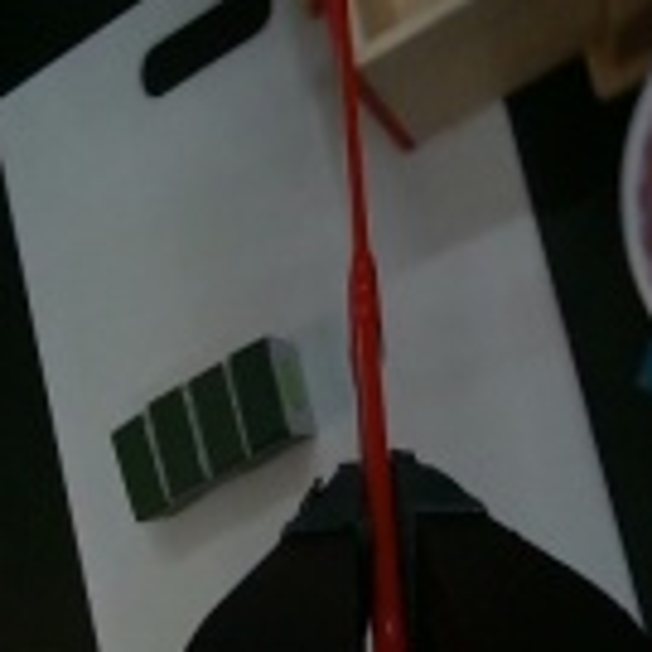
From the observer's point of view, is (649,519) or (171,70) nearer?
(649,519)

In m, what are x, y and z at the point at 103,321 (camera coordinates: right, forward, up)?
(-0.123, 0.422, 0.001)

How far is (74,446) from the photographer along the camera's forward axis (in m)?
0.423

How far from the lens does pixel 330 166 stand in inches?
15.07

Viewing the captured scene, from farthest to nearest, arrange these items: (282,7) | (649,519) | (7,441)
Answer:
(7,441) → (282,7) → (649,519)

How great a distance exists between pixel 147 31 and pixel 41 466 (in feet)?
0.627

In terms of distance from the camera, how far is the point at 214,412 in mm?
355

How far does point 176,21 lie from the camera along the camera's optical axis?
0.416 metres

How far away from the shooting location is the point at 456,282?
35.9 cm

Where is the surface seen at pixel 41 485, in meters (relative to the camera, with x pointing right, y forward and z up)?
(-0.163, 0.429, -0.068)

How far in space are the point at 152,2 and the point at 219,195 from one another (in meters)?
0.091

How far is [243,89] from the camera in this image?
1.315 feet

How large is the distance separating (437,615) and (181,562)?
1.068ft

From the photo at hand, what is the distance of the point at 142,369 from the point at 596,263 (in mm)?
236

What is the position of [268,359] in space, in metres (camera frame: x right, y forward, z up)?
(-0.026, 0.349, -0.012)

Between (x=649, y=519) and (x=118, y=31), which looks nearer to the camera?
(x=649, y=519)

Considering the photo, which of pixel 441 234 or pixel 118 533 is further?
pixel 118 533

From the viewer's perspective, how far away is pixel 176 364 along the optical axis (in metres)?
0.406

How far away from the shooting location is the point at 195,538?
0.396 m

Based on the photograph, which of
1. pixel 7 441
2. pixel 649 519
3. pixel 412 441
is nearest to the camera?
pixel 649 519

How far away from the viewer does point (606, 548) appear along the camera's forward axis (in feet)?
1.080

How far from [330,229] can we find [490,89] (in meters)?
0.091

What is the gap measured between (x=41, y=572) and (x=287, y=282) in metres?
0.192
